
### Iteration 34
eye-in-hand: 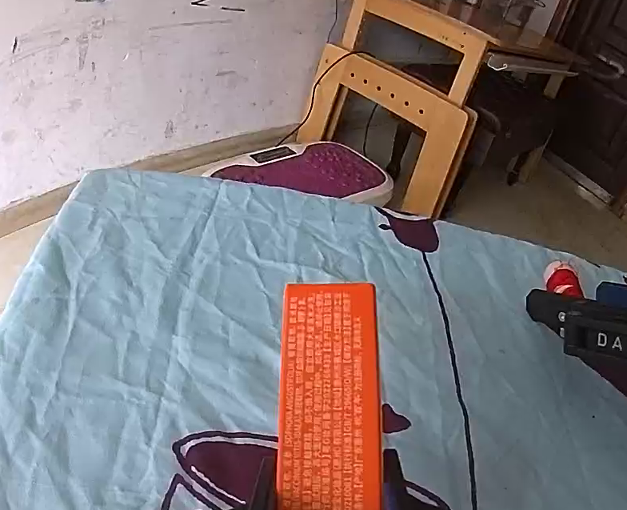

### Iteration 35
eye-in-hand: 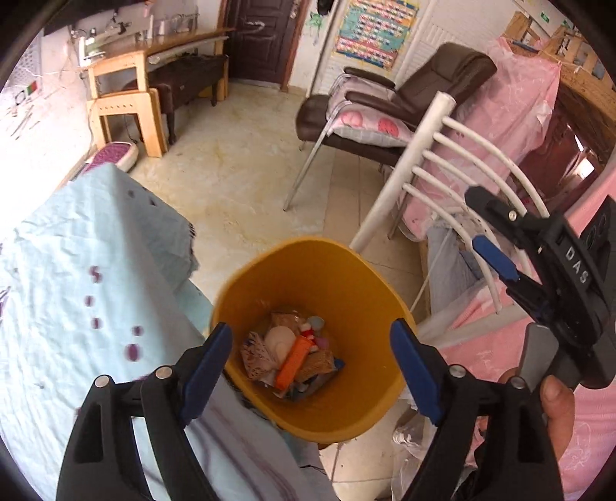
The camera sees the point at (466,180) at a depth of 29 centimetres.
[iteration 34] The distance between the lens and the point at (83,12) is 110 centimetres.
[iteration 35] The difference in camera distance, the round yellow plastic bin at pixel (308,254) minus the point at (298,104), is -159 centimetres.

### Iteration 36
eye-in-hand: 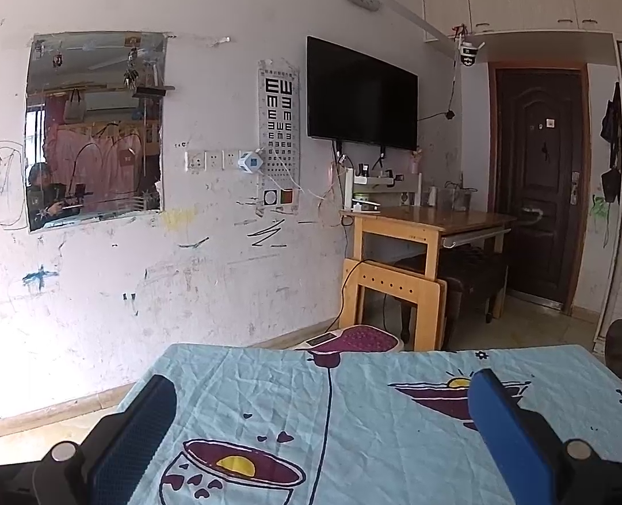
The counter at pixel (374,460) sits 25 centimetres from the camera.
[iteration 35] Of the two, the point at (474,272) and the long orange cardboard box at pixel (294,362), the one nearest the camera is the long orange cardboard box at pixel (294,362).
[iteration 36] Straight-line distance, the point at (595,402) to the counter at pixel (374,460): 27 centimetres.
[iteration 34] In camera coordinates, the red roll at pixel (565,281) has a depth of 28 centimetres.
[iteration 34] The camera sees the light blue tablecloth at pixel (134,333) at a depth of 20 centimetres.
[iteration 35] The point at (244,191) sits 117 centimetres from the camera.
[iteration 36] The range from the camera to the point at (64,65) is 99 centimetres.
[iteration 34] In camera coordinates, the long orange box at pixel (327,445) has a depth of 10 centimetres.
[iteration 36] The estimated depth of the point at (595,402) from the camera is 27 centimetres.
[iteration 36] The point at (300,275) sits 192 centimetres from the camera.
